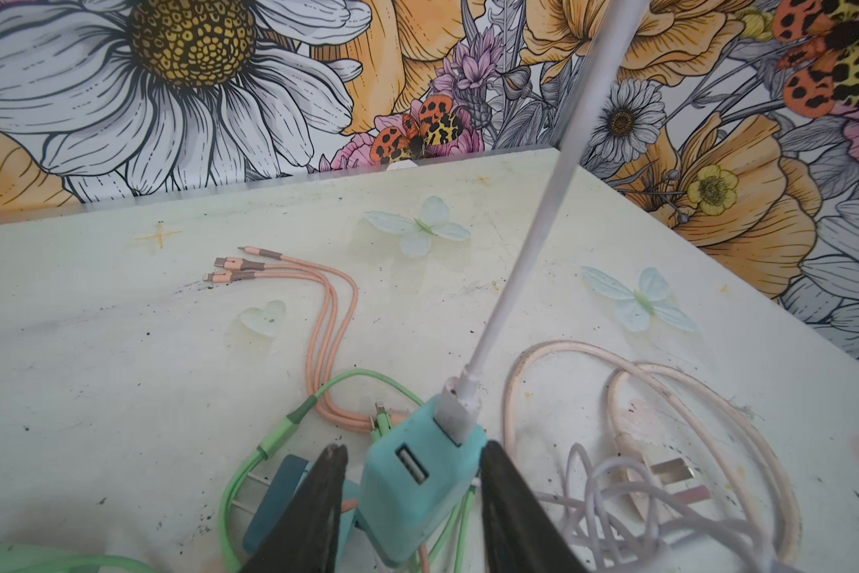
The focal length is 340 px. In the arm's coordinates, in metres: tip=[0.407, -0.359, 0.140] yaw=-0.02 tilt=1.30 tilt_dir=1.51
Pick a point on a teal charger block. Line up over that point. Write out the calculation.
Teal charger block: pixel (420, 471)
Spot straight below the gripper: (404, 483)
Offset right in the picture ≈ 0.005 m
Offset up in the picture ≈ 0.003 m
Picture right, in the arm's axes = (cos(yaw), sin(yaw)) = (cos(-0.02), sin(-0.02)) = (1.000, -0.020)
Picture up, in the arm's axes = (-sin(yaw), cos(yaw)) = (0.020, 1.000)
Move = offset right × picture right + offset up × picture up = 0.005 × (1.000, -0.020) + 0.003 × (0.020, 1.000) = (0.005, 0.003) m
Goal = tip + move = (0.407, -0.359) + (0.005, 0.003) = (0.412, -0.356) m
Distance to move = √(0.005² + 0.003²) = 0.006 m
Lined up to begin with (within 0.02 m)? 0.006 < 0.02, so yes
